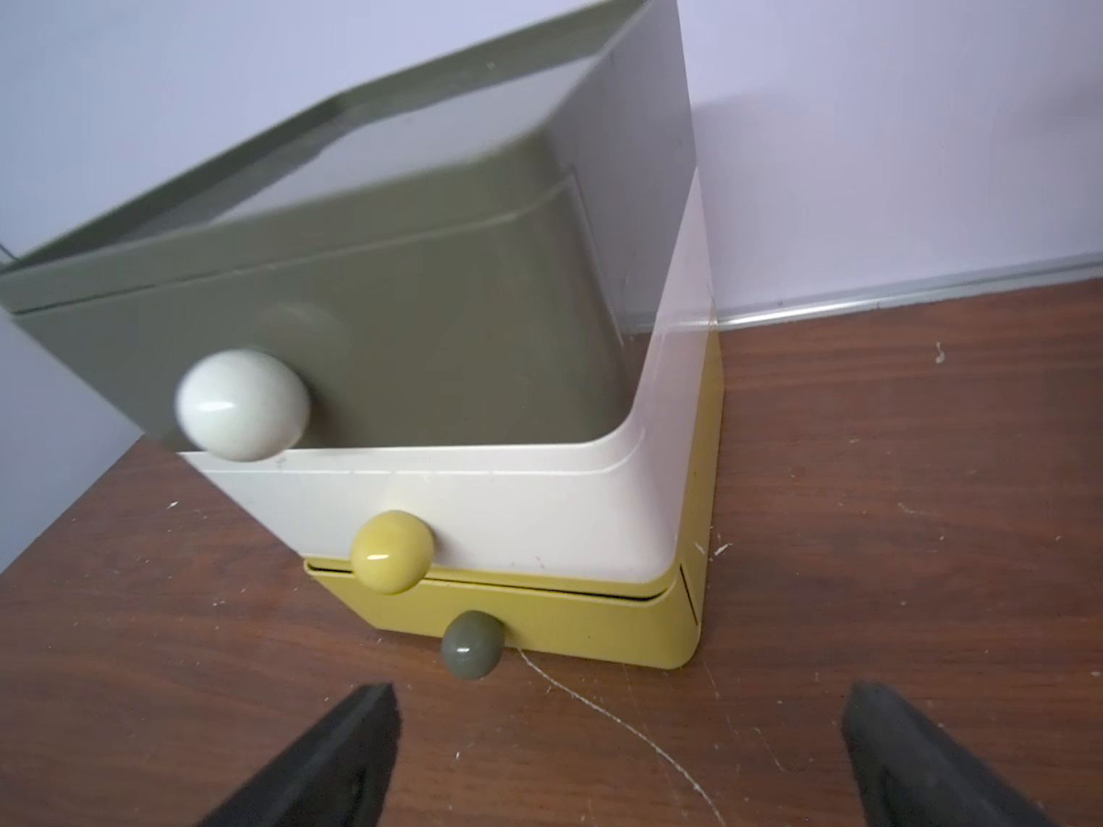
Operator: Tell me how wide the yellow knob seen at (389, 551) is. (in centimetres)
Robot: 2.9 cm
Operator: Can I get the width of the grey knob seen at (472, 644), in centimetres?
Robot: 2.8 cm
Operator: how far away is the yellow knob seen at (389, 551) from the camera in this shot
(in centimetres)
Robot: 17.6 cm
